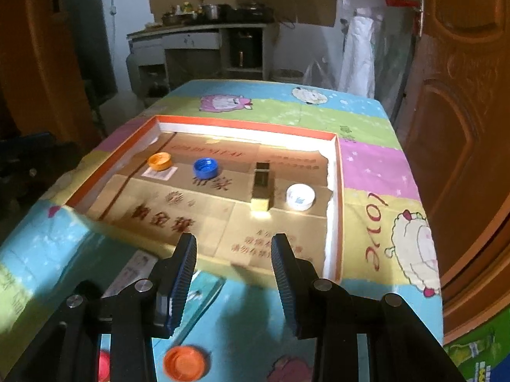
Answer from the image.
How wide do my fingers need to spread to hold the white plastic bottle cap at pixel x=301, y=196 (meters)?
About 0.032 m across.
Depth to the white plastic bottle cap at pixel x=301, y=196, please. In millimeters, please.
That's 250 mm.
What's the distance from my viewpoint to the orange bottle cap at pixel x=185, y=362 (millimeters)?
Looks like 134 mm.
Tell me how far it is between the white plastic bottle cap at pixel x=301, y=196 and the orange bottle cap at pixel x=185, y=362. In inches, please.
It's about 7.7 in.
